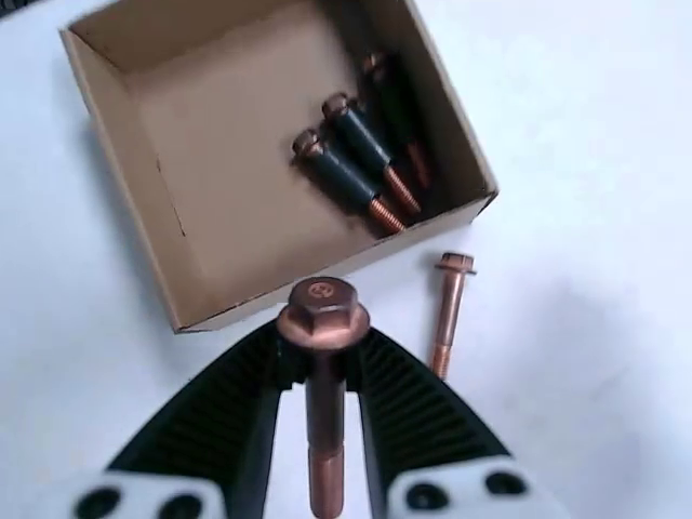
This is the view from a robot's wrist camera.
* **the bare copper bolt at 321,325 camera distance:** 0.119 metres
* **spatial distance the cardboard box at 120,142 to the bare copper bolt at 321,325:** 0.171 metres
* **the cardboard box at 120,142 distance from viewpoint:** 0.235 metres
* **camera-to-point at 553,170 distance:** 0.266 metres
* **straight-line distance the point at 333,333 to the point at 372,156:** 0.153 metres
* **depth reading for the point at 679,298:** 0.251 metres
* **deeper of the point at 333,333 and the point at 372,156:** The point at 372,156
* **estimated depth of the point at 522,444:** 0.245 metres
